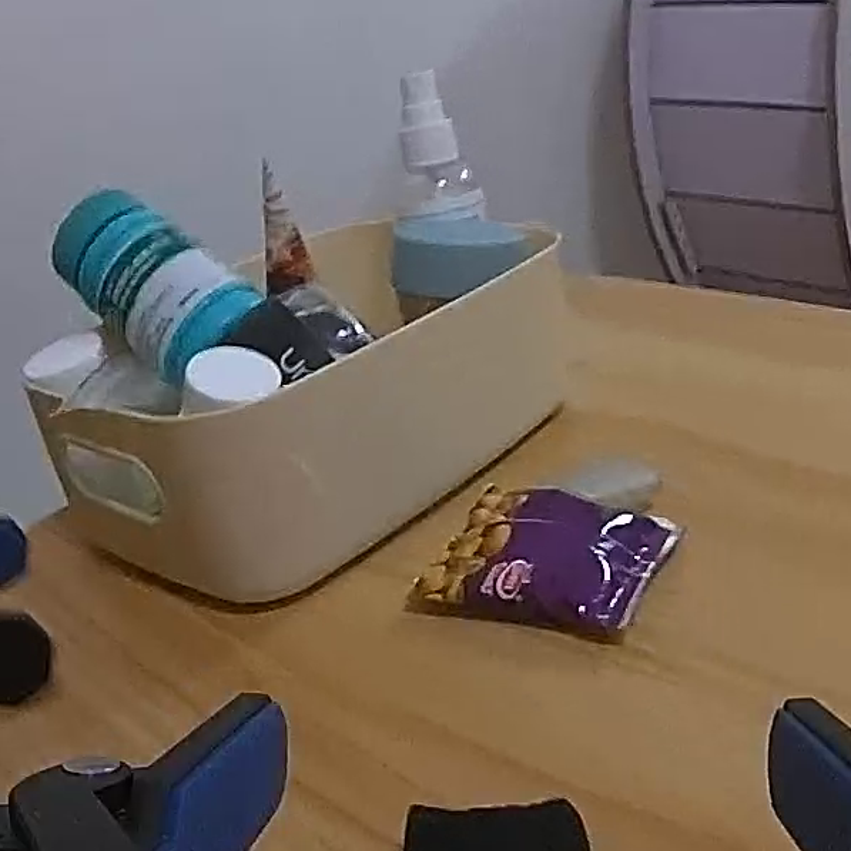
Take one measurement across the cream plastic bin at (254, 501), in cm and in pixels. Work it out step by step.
Actual size ≈ 20.4 cm
Edge pixels: (85, 533), (561, 274)
Size in the image = √((561 - 85)² + (533 - 274)²) = 542 px
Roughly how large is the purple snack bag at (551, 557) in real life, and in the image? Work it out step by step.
Actual size ≈ 6.6 cm
Edge pixels: (451, 543), (654, 573)
Size in the image = √((654 - 451)² + (573 - 543)²) = 205 px
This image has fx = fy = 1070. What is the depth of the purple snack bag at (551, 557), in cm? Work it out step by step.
Distance = focal length × actual size / size in the image = 1070 × 6.6 / 205 = 34.4 cm
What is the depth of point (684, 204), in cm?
121.9
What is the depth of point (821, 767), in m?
0.12
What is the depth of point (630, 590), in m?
0.30
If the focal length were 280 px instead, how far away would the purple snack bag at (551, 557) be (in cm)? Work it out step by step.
Distance = focal length × actual size / size in the image = 280 × 6.6 / 205 = 9.0 cm
